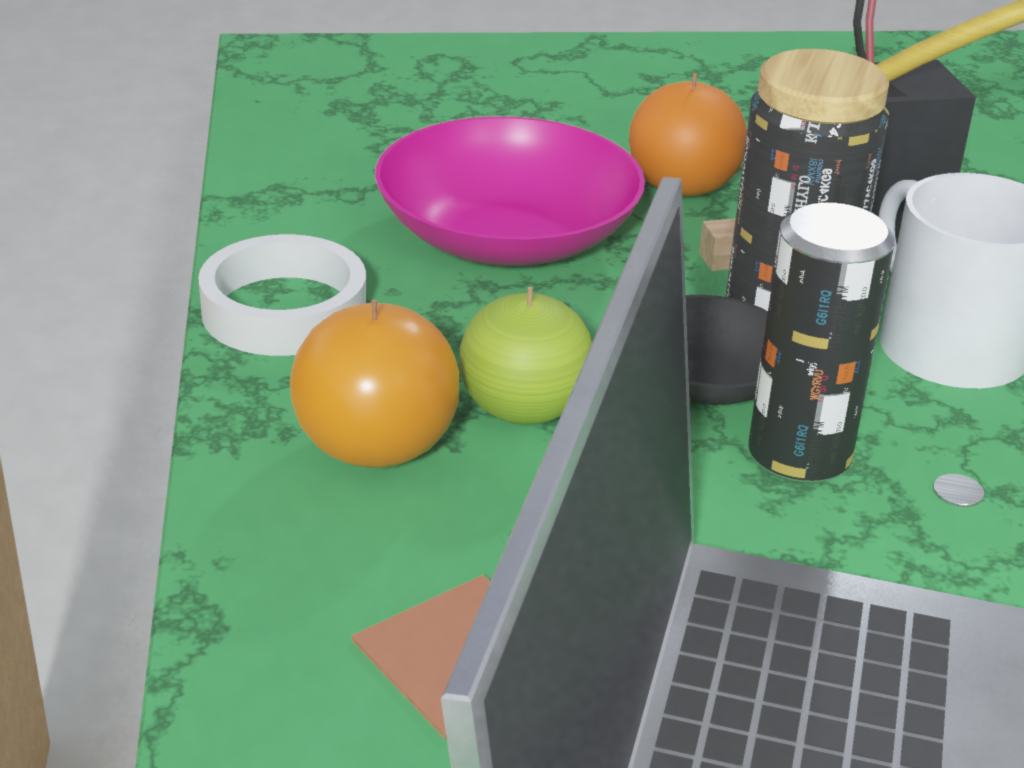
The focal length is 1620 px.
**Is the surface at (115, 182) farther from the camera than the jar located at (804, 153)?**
yes

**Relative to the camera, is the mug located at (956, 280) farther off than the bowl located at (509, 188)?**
no

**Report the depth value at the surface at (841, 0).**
3562 mm

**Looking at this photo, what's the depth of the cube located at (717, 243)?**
972 mm

